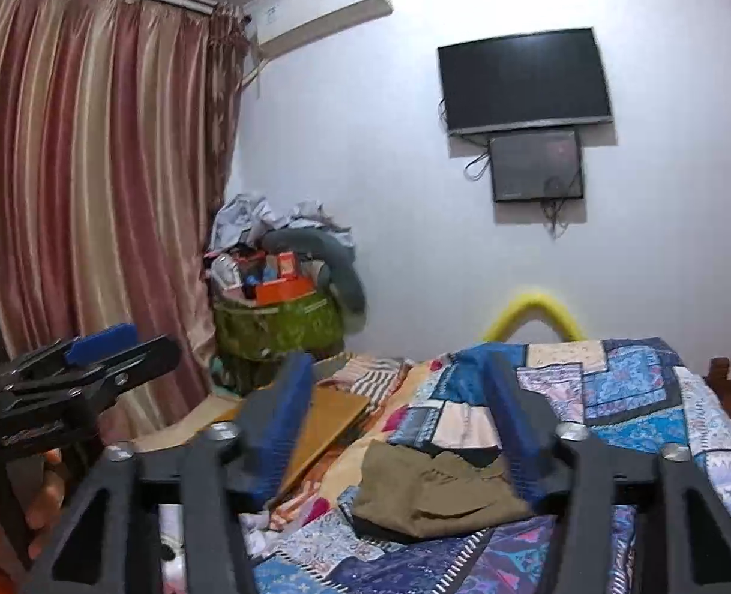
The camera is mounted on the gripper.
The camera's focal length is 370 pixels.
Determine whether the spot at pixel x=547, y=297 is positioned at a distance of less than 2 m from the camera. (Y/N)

Y

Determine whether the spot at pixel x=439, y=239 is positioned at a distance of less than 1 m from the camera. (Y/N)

N

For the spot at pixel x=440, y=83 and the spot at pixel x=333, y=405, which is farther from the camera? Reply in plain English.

The spot at pixel x=440, y=83 sits farther back.

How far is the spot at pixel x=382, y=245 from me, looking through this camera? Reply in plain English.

I'd estimate 1.85 m.

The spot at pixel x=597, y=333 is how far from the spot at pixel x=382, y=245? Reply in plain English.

That's roughly 1.13 m.

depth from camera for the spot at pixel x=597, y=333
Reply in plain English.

Looks like 1.43 m.

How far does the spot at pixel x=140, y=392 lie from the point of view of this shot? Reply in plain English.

1.45 m, roughly.

